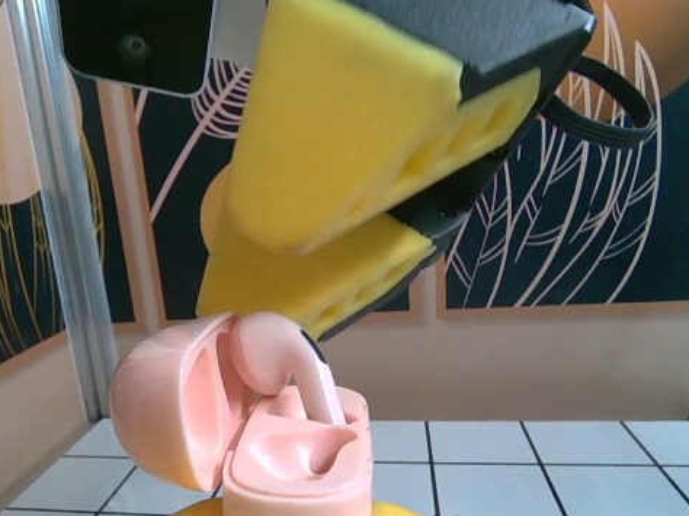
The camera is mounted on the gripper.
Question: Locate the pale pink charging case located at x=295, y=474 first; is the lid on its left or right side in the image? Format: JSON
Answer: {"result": "left"}

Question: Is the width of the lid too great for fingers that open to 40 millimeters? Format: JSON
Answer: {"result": false}

